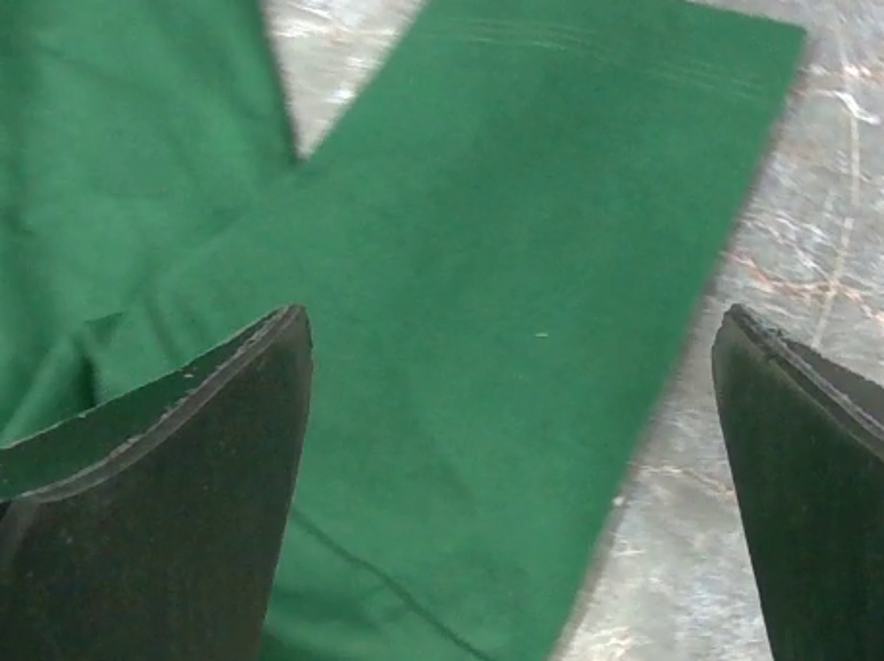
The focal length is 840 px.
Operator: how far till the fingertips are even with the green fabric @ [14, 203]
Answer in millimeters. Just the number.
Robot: 100
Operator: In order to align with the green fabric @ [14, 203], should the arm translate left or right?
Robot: left
